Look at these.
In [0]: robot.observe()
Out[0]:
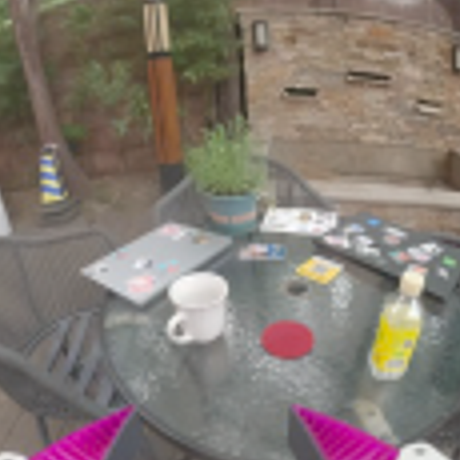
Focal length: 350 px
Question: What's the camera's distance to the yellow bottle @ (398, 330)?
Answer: 0.42 m.

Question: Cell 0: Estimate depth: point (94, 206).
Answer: 3.45 m.

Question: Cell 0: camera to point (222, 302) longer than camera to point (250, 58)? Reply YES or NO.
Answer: NO.

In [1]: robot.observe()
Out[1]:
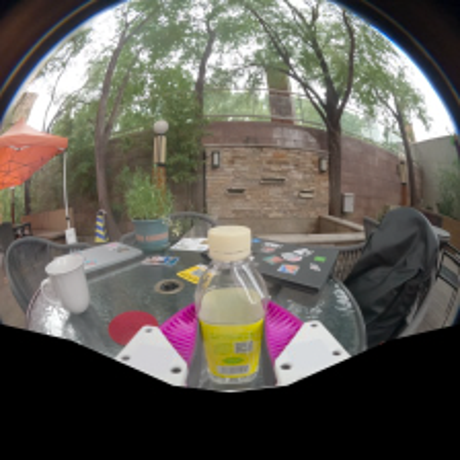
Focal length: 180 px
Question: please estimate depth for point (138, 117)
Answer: 2.42 m.

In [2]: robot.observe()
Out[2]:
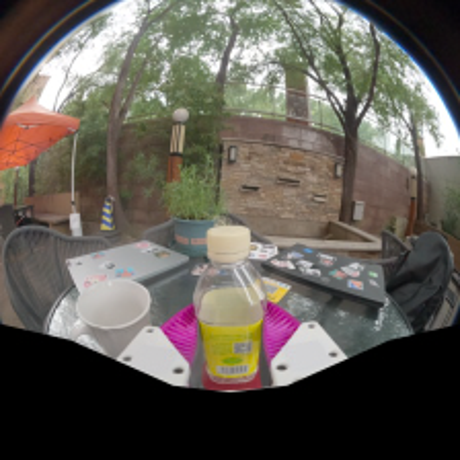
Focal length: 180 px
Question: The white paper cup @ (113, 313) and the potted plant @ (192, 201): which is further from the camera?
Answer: The potted plant.

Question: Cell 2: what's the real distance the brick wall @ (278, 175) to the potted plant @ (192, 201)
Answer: 3.03 m.

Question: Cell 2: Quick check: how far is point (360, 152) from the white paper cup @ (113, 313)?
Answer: 4.78 m.

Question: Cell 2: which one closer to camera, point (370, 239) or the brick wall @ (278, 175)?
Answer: Point (370, 239).

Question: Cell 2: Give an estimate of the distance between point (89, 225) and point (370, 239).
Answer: 5.47 m.

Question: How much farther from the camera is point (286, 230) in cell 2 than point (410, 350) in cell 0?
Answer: 3.01 m.

